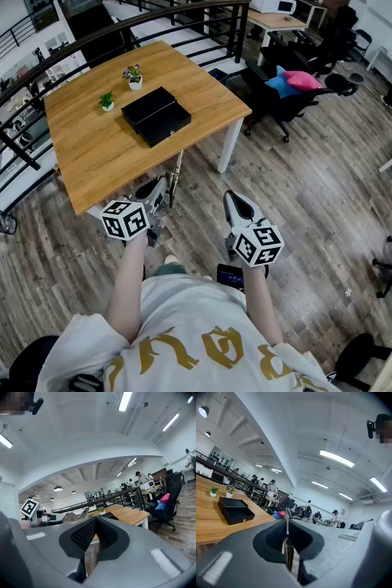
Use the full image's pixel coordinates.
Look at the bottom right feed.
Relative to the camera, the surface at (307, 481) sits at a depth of 5.08 metres.
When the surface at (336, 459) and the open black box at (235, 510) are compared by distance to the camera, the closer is the open black box at (235, 510).
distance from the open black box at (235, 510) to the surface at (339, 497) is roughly 5.90 metres
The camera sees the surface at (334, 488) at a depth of 4.24 metres.
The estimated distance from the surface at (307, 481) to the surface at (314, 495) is 1.31 metres.
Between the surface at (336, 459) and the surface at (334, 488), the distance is 3.42 metres.
